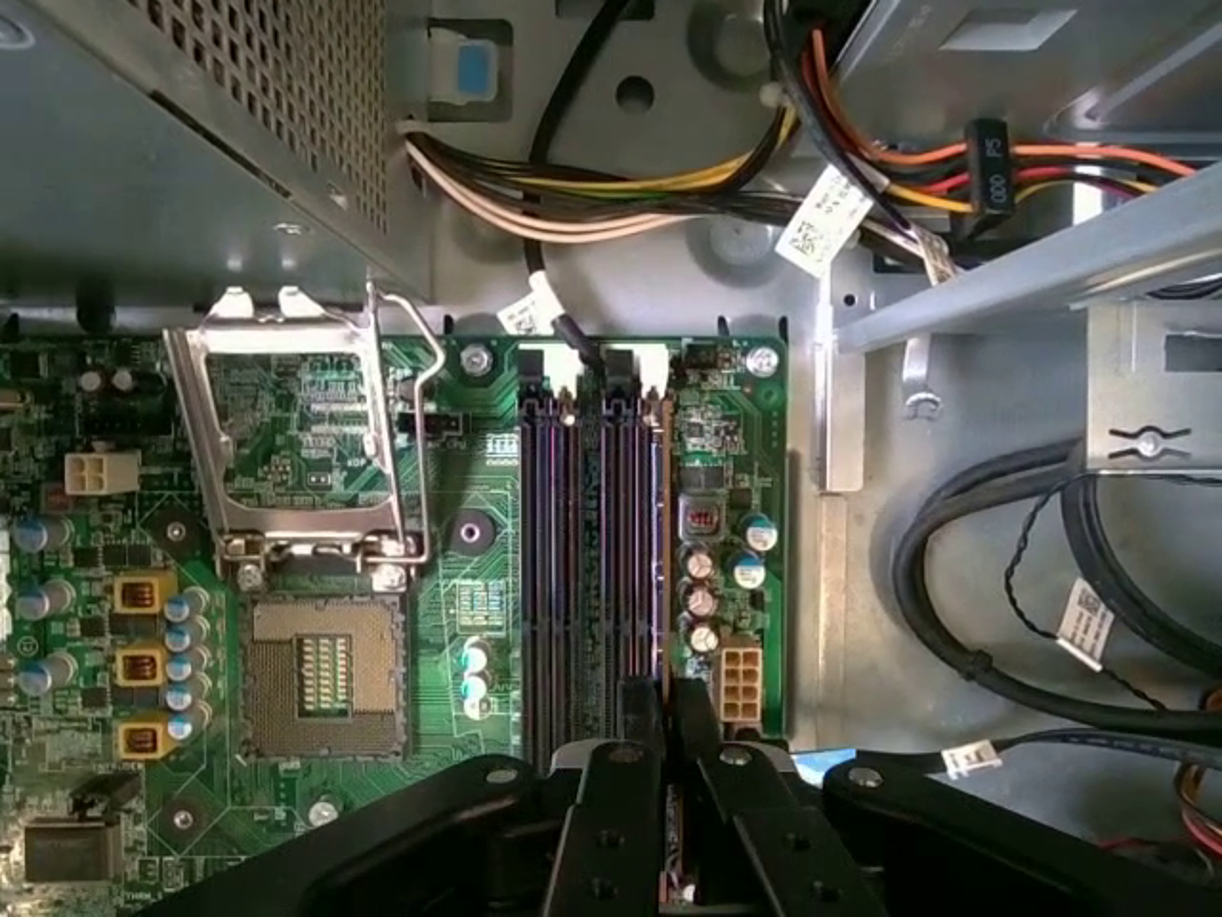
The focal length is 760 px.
### Set the gripper width for the open processor socket seen at (323, 667): how wide is it?
approximately 39 millimeters

### Tell me the distance from the camera to the ram seen at (655, 549).
approximately 183 millimeters

